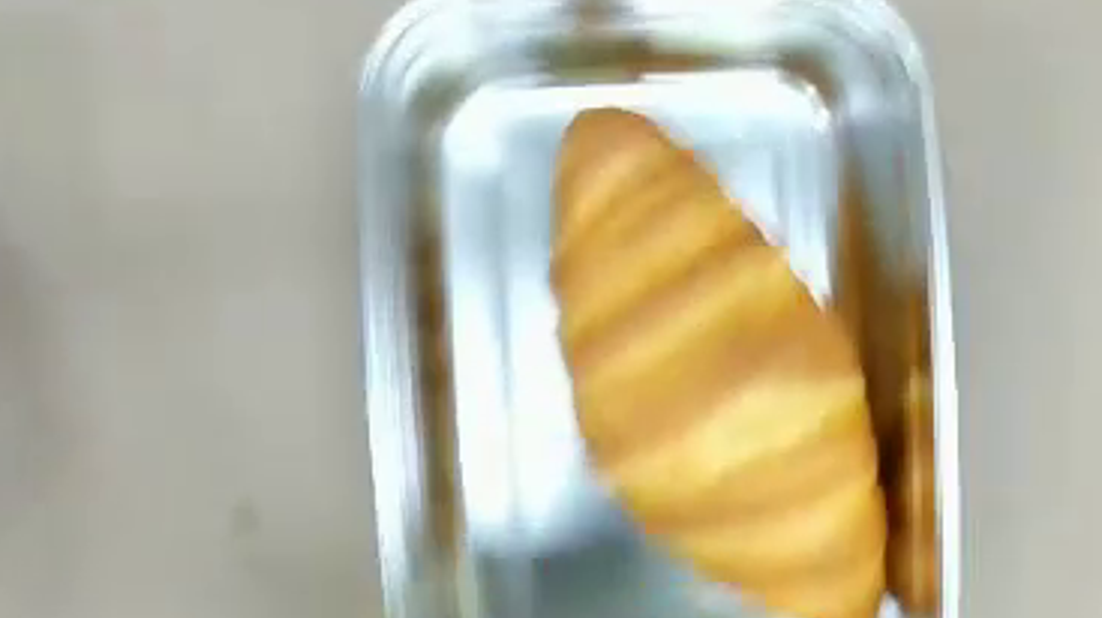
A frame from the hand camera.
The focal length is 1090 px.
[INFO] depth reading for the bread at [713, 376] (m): 0.239
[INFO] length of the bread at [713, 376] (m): 0.117
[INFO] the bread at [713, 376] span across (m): 0.066
